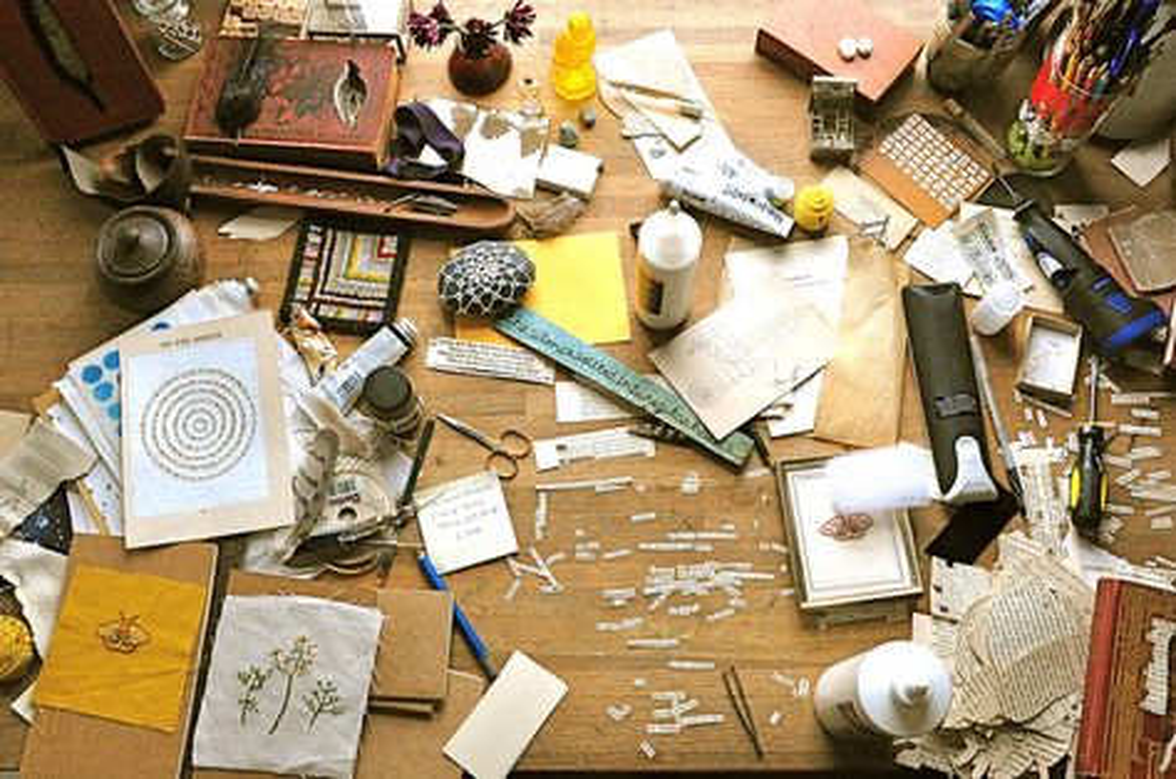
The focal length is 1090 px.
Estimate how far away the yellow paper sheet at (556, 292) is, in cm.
128.6
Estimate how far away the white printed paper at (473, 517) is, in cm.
118.2
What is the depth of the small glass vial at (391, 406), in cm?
116.5
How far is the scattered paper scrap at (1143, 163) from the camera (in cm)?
133.9
